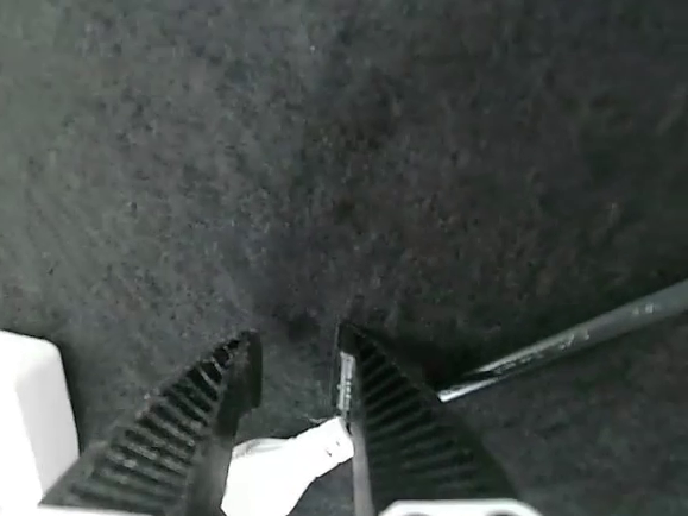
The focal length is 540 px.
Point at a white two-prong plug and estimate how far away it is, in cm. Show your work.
Pixel: (278, 470)
Edges: (245, 442), (299, 500)
Span in the image = √((299 - 245)² + (500 - 442)²) = 79 px
Real span ≈ 2.0 cm
Depth = focal length × real span / span in the image = 540 × 2.0 / 79 = 13.7 cm
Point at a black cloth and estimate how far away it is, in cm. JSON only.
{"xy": [285, 142], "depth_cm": 11.3}
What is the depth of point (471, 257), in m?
0.106
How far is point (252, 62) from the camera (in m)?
0.110
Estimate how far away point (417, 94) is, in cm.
10.0
